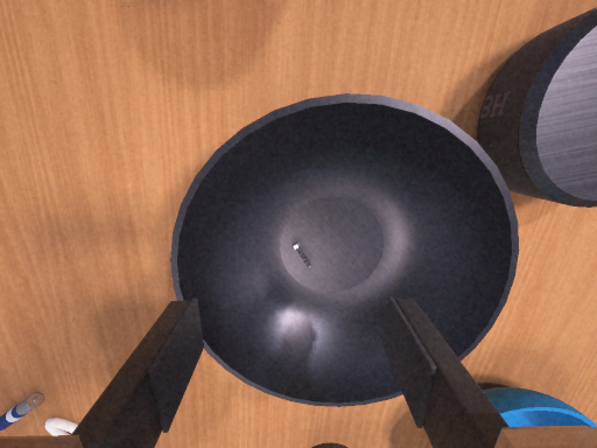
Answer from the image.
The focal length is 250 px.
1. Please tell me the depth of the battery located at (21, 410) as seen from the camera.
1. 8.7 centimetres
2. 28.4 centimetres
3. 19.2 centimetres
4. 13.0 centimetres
3
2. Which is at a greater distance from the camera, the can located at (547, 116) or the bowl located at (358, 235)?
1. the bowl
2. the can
1
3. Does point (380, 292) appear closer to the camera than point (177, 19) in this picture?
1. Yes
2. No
2
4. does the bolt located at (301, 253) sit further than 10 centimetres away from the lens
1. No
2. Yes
2
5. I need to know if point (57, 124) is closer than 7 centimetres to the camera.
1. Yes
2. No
2
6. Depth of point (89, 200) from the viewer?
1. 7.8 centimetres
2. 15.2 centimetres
2
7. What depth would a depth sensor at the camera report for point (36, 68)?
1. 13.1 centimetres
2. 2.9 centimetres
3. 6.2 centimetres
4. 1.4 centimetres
1
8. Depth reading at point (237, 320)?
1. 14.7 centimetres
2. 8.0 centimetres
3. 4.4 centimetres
1
